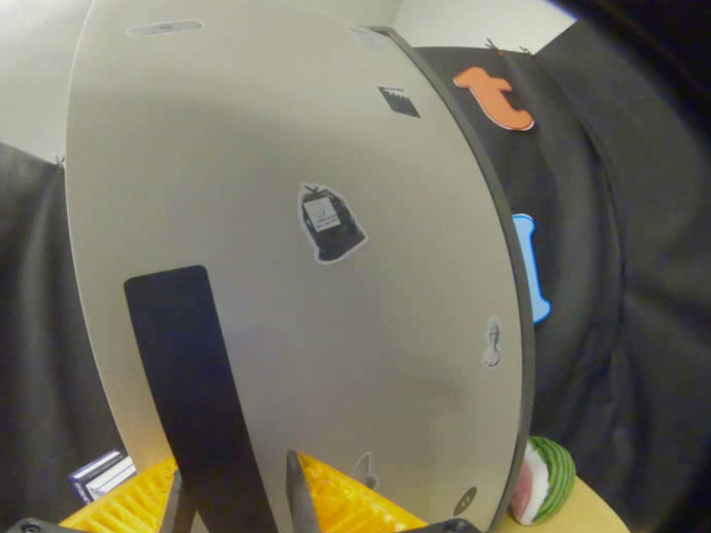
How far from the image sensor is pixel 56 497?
49.4 cm

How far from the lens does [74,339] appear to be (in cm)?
86.9

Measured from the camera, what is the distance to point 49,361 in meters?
0.728

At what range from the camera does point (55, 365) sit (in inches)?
29.34

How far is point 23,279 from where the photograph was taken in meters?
0.721

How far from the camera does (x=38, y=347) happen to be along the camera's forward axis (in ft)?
2.321

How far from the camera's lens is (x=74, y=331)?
0.881m

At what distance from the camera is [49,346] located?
2.458 ft

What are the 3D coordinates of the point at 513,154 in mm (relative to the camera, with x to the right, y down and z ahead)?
(483, -384, 861)

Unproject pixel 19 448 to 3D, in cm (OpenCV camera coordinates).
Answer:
(-96.9, 60.3, 47.2)

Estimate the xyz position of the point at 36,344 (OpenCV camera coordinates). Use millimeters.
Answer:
(-1015, 254, 704)

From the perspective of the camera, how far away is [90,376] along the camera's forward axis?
87.7 cm

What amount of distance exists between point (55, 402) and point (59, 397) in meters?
0.029
